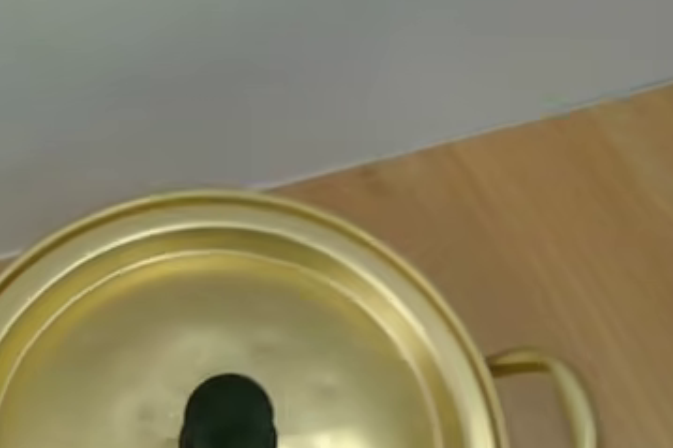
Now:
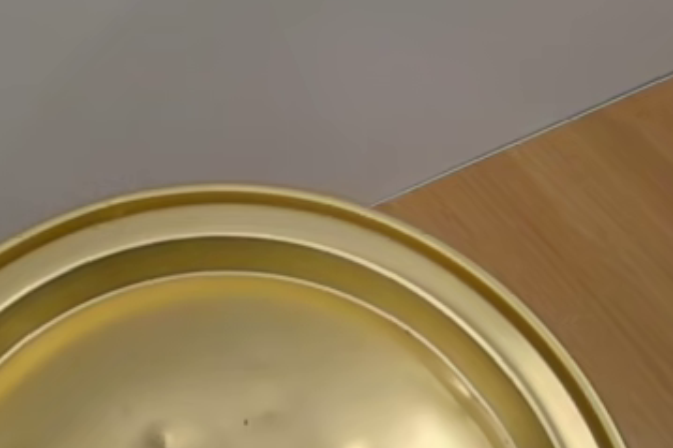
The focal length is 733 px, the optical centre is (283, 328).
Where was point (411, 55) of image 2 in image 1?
out of view
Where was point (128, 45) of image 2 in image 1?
out of view
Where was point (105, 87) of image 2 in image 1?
out of view
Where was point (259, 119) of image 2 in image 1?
out of view
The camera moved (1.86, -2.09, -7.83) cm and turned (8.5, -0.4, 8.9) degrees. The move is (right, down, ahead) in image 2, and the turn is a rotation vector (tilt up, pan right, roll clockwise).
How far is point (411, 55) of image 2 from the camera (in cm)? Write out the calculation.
Match in image 1: out of view, so can't triangulate
Estimated depth: about 31.0 cm
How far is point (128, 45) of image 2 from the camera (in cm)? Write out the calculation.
Match in image 1: out of view, so can't triangulate
Estimated depth: about 23.6 cm
